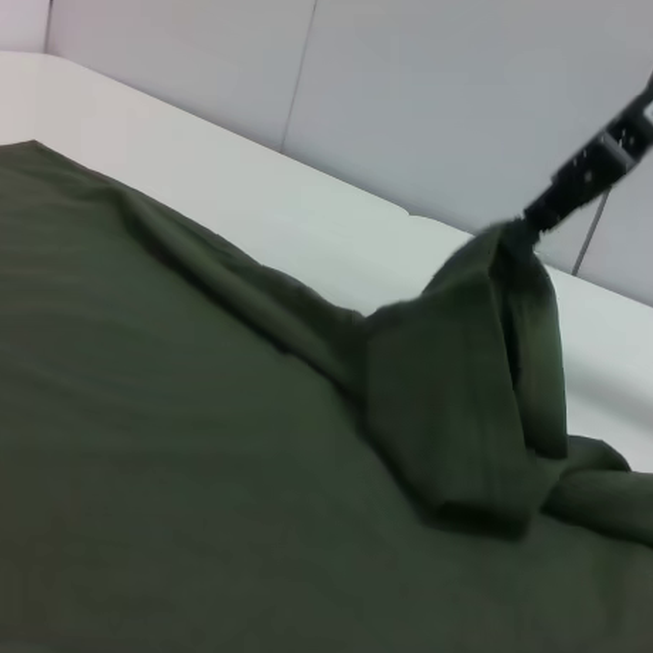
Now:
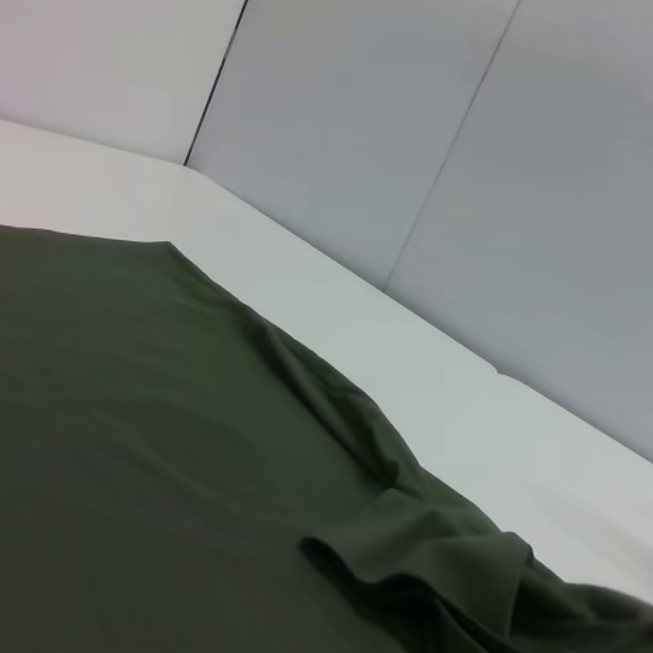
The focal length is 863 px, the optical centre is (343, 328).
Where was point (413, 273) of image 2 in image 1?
[308, 127]
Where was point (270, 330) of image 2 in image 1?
[155, 214]
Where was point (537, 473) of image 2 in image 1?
hidden
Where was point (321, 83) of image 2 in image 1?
out of view
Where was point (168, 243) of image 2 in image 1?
[34, 141]
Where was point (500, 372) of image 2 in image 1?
[412, 214]
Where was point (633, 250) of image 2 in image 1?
[523, 63]
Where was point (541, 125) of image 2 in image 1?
out of view
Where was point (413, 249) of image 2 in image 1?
[303, 101]
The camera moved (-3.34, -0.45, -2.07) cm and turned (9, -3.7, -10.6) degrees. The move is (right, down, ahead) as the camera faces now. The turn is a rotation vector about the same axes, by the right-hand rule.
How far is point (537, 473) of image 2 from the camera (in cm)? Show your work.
Same point in image 1: hidden, so can't triangulate
Depth by eye ≈ 71.8 cm
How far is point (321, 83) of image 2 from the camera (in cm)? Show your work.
Same point in image 1: out of view, so can't triangulate
Depth by eye ≈ 115.1 cm
